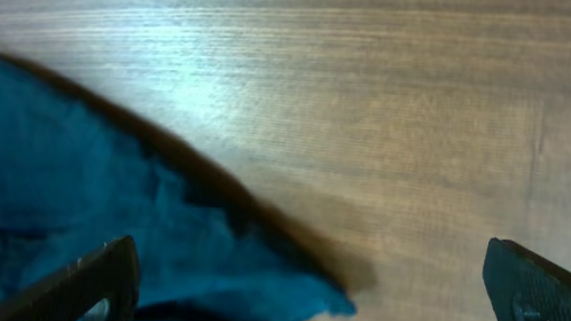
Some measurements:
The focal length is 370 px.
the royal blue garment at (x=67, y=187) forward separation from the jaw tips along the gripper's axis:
5.5 inches.
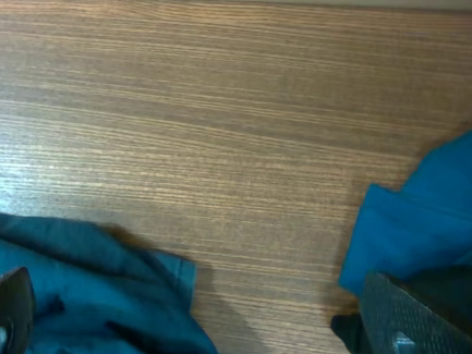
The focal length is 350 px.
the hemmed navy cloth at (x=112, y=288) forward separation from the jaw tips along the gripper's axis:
4.0 inches.
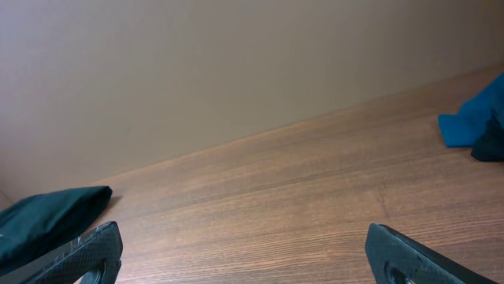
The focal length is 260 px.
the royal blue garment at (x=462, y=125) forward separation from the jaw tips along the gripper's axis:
11.0 inches.
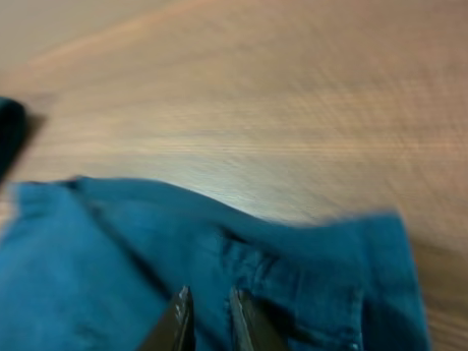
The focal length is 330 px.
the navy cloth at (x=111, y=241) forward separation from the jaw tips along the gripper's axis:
3.6 inches.
